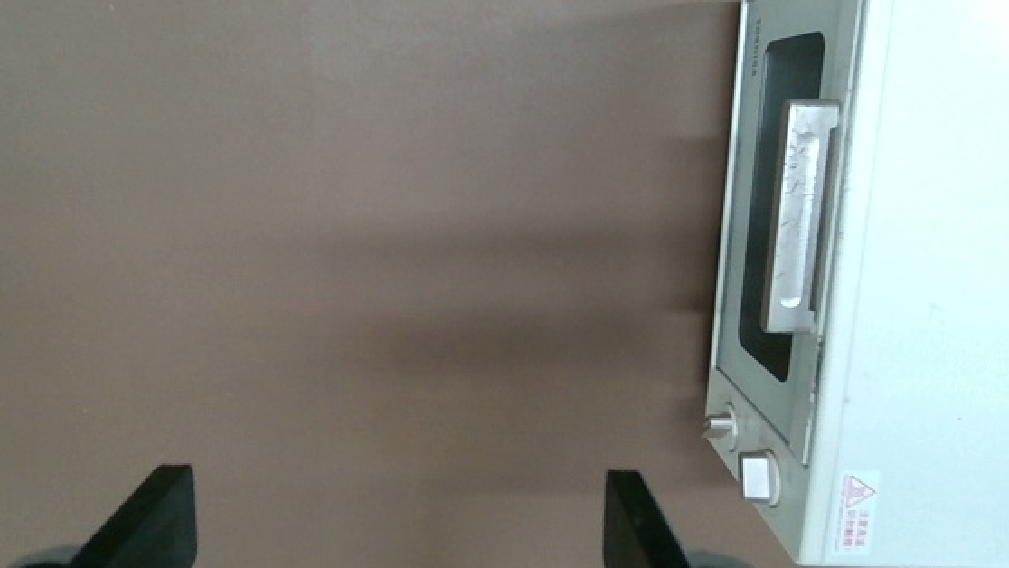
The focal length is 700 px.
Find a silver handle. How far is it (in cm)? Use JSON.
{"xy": [807, 120], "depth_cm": 38.0}
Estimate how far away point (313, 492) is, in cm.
63.3
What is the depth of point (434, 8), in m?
0.56
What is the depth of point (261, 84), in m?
0.57
